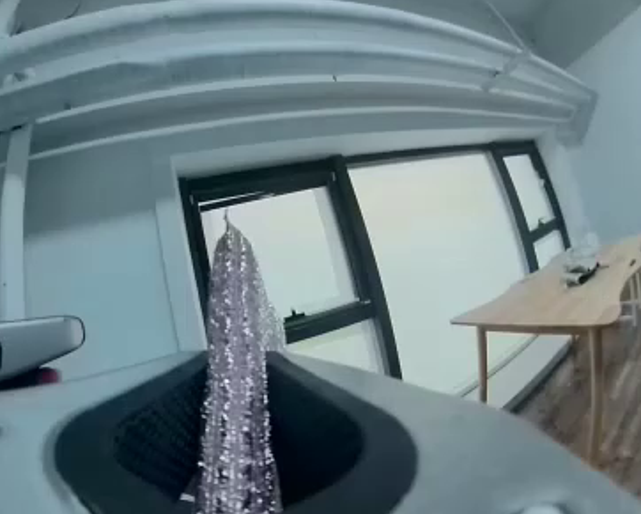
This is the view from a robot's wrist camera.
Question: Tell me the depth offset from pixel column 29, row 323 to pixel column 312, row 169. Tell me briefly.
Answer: Pixel column 312, row 169 is 55.3 in farther back.

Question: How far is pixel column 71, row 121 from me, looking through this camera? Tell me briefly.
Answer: Pixel column 71, row 121 sits about 28.3 in away.

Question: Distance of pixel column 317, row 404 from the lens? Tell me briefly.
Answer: Approximately 3.0 in.

